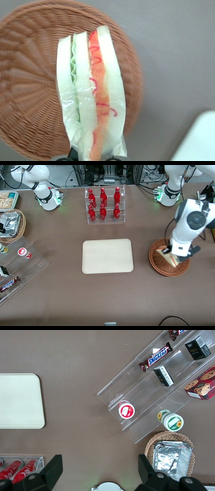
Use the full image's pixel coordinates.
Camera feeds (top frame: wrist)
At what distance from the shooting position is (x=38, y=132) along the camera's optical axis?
0.411 metres

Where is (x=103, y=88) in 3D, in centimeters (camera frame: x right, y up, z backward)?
(-0.3, -0.6, -15.3)

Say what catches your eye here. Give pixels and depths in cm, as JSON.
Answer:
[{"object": "sandwich", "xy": [90, 94], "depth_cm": 15.2}, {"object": "basket", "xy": [19, 94], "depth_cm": 40.6}]

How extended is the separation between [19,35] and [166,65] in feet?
0.915

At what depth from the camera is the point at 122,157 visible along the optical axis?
128mm

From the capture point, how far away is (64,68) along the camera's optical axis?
0.170 m

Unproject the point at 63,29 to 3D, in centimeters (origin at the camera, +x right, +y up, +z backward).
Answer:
(-8.2, 9.5, -38.2)

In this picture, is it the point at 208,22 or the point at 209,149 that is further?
the point at 209,149

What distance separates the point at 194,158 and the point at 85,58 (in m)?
0.350

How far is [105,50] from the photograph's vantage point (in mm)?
172

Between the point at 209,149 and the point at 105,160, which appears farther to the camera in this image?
the point at 209,149

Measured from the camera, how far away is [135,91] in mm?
341

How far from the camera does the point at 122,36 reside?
33.2 centimetres

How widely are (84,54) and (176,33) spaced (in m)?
0.262

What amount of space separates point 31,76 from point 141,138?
0.251m

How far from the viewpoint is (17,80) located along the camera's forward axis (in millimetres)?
403

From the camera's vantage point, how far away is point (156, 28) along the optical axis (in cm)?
38.1

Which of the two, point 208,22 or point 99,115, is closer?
point 99,115
